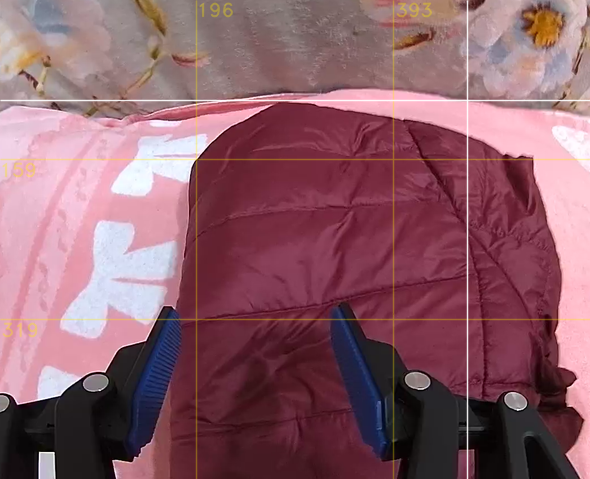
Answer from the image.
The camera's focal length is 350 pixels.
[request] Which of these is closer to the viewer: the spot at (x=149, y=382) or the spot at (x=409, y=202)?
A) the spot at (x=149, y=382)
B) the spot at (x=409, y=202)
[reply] A)
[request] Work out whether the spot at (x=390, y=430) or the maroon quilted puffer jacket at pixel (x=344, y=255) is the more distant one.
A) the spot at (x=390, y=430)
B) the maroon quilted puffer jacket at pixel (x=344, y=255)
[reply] B)
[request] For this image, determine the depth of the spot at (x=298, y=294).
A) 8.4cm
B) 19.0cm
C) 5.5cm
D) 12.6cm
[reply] B)
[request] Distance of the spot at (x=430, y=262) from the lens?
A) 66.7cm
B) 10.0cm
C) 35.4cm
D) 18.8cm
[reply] D)
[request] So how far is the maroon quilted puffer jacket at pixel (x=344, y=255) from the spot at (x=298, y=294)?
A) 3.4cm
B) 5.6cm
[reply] A)
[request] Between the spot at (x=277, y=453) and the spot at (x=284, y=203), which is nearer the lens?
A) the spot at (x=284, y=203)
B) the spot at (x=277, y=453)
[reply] B)
